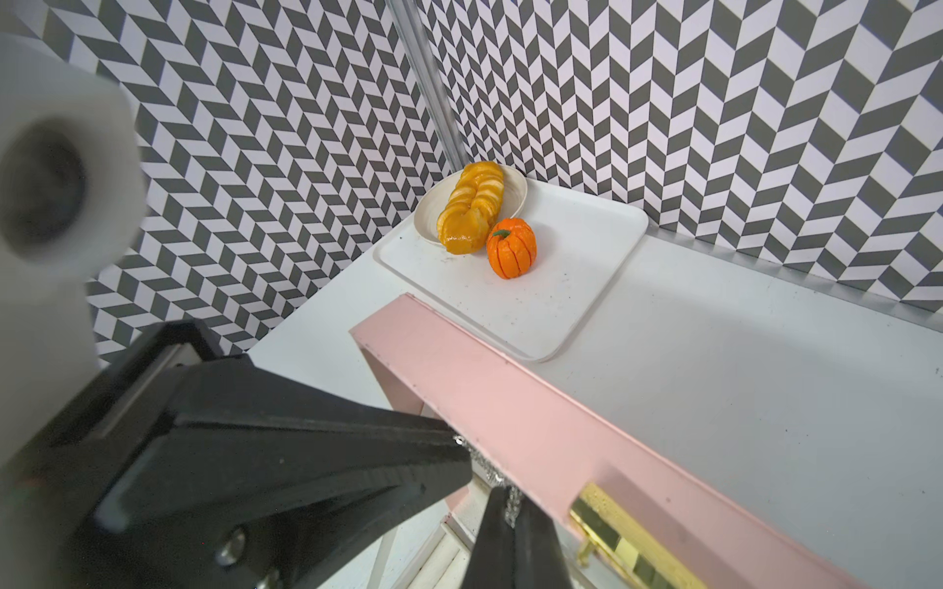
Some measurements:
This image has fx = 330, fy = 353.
**Determine if the end effector, advanced 20 cm along its pointing direction, would still be short of the white tray @ column 522, row 313. (yes/no)**
yes

**If I wanted my jaws lined up with the white tray @ column 522, row 313, how far would I slide sideways? Answer in a sentence.**
Compared with the fingertips, the white tray @ column 522, row 313 sits off to the side by 3.6 cm to the right.

